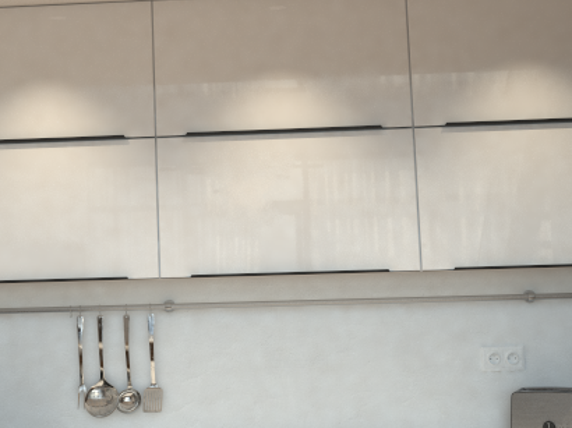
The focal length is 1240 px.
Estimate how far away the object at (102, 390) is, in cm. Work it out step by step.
Edges: (124, 311), (124, 413)
Real span: about 35.9 cm
Span in pixels = 413 - 311 = 102 px
Distance from the camera = focal length * real span / span in pixels = 1240 * 35.9 / 102 = 436.4 cm
